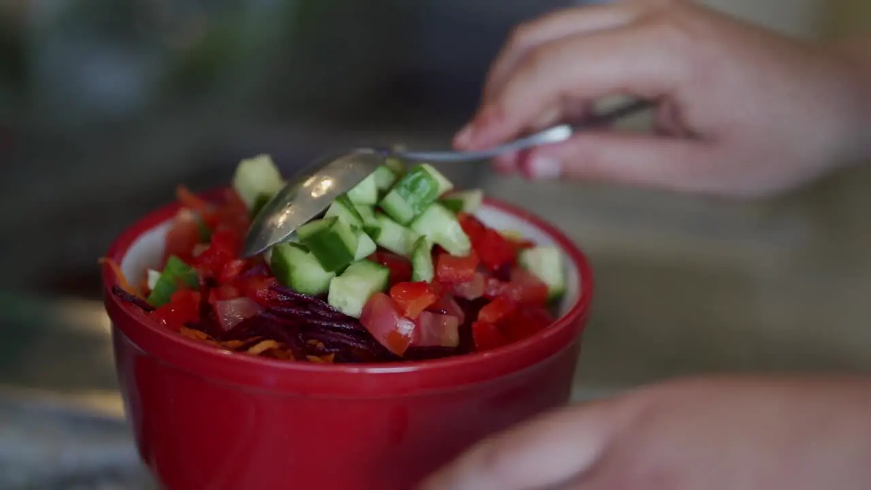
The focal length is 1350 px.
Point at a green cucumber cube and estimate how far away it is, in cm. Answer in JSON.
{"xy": [329, 241], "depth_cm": 41.2}
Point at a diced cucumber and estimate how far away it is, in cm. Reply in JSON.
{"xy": [414, 192], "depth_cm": 44.2}
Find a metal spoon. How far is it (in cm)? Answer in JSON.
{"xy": [365, 163], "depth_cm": 45.5}
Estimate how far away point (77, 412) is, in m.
0.538
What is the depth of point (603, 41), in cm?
51.5
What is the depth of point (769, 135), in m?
0.547
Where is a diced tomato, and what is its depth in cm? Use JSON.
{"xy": [388, 323], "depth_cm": 40.0}
